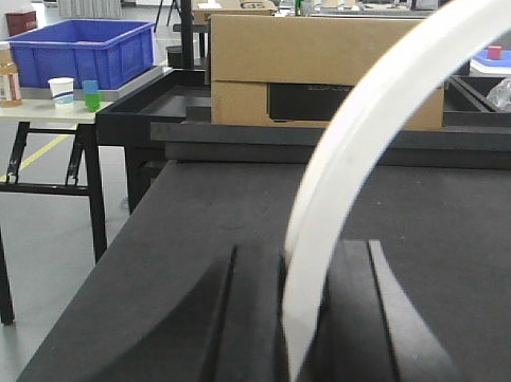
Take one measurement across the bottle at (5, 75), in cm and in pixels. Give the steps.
Actual span: about 17.6 cm
Edge pixels: (1, 43), (10, 106)
Apparent span = sqrt((10 - 1)^2 + (106 - 43)^2) = 64 px
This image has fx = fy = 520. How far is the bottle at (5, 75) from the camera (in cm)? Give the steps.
Distance from the camera = focal length * actual span / apparent span = 520 * 17.6 / 64 = 143.0 cm
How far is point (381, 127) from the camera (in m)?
0.08
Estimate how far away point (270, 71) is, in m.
1.01
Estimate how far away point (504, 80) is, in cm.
178.8
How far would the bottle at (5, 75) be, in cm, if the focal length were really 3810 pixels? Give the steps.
Distance from the camera = focal length * actual span / apparent span = 3810 * 17.6 / 64 = 1047.8 cm
